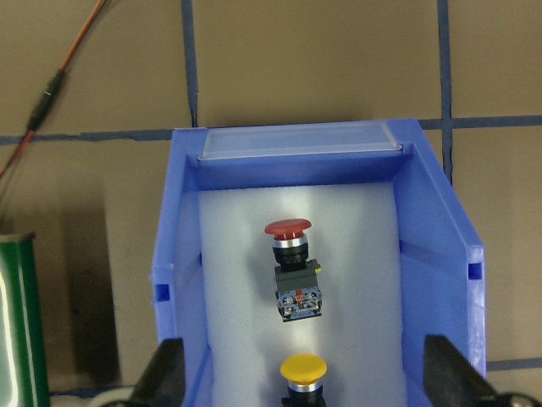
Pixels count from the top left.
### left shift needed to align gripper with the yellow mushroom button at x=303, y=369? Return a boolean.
false

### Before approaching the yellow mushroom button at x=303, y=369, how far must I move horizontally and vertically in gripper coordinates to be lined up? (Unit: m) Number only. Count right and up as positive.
(0.014, -0.100)

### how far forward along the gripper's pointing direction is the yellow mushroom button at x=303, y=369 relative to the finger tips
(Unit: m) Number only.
0.161

